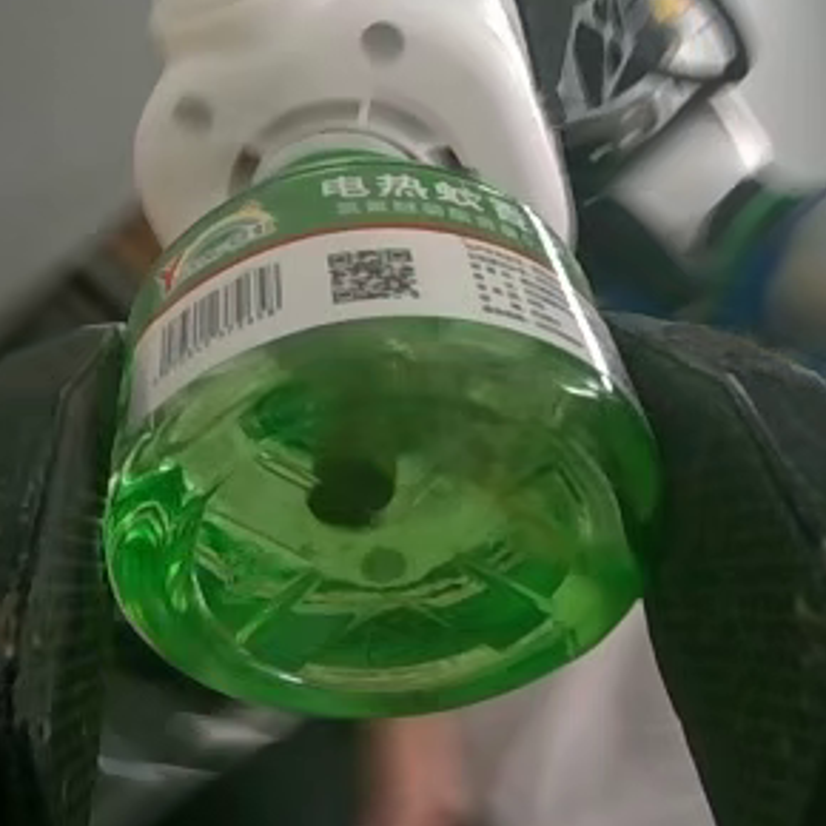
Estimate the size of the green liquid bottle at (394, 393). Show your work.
Physical size: about 4.7 cm
Opposite edges: (354, 715), (423, 167)
Apparent size = sqrt((423 - 354)^2 + (715 - 167)^2) = 552 px
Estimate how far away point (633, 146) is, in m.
0.310
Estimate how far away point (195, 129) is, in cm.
13.6
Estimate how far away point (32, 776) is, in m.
0.063
